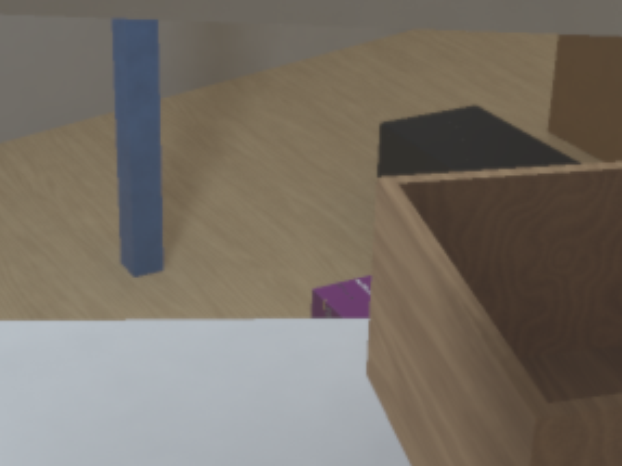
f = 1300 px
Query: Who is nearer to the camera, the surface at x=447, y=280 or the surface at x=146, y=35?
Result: The surface at x=447, y=280
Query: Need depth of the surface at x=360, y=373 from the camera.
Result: Roughly 54.6 centimeters
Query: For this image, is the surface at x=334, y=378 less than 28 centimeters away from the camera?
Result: Nope
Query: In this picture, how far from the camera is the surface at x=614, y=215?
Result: Roughly 53.1 centimeters
